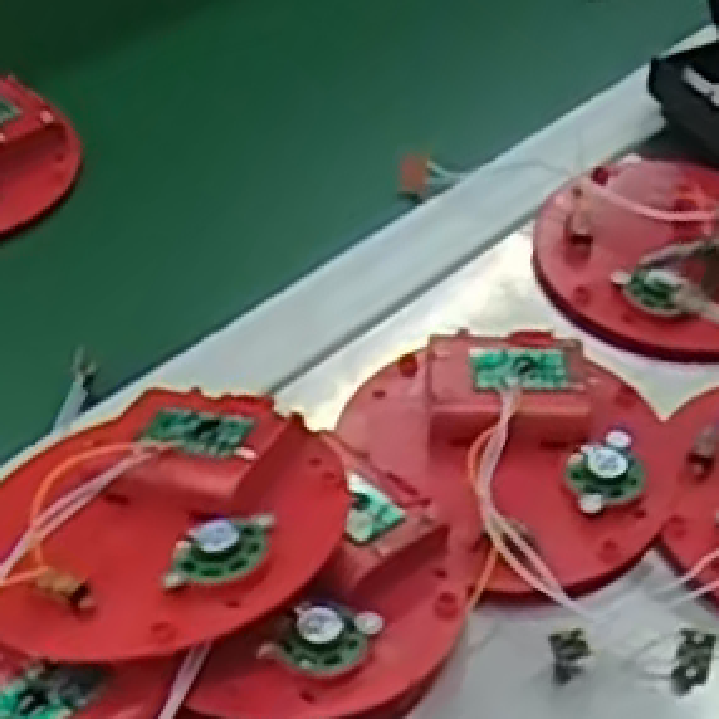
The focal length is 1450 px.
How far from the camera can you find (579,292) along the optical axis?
597 millimetres

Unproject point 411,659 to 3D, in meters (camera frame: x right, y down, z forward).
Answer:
(0.016, 0.093, 0.448)

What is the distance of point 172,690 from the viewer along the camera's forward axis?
425 mm

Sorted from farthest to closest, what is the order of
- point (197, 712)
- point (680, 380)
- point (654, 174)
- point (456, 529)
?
point (654, 174), point (680, 380), point (456, 529), point (197, 712)

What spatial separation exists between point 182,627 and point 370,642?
0.203ft

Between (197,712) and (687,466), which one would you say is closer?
(197,712)

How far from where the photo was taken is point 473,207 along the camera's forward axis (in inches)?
25.92

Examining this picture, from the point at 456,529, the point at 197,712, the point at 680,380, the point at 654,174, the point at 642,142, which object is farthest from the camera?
the point at 642,142

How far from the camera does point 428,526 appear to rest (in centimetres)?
47.5

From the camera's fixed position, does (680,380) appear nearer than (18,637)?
No

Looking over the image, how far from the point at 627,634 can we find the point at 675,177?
249mm

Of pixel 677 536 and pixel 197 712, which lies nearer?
pixel 197 712

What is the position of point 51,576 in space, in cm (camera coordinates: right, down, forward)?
(-9.0, 6.4, 43.2)

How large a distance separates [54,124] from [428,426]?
0.251m

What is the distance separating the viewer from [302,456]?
479 mm

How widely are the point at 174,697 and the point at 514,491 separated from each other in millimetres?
141

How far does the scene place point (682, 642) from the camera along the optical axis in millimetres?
461

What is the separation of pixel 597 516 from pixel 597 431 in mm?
41

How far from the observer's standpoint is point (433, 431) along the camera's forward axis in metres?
0.528

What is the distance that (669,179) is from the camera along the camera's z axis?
635mm

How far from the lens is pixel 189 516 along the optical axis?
1.510 ft

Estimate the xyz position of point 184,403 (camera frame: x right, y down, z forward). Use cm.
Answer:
(-5.9, 1.5, 50.1)

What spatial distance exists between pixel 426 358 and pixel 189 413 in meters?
0.103
